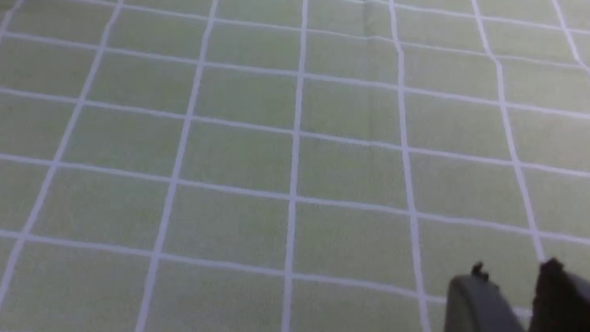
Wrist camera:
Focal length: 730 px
How far is pixel 406,254 from me, looking through this camera (m)? I'd say 0.274 m.
How far is pixel 374,211 from me, looking through this camera (m)? I'd say 0.287 m.
How far is pixel 497,233 from me, looking through this camera (m)? I'd say 0.289 m.
